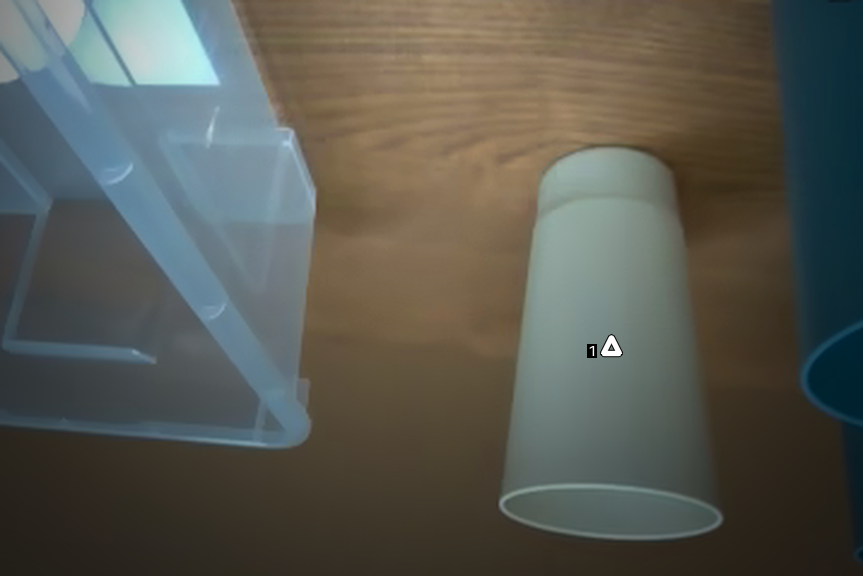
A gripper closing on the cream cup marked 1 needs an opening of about 0.074 meters.
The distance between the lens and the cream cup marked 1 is 0.315 meters.
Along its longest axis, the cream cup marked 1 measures 0.181 meters.
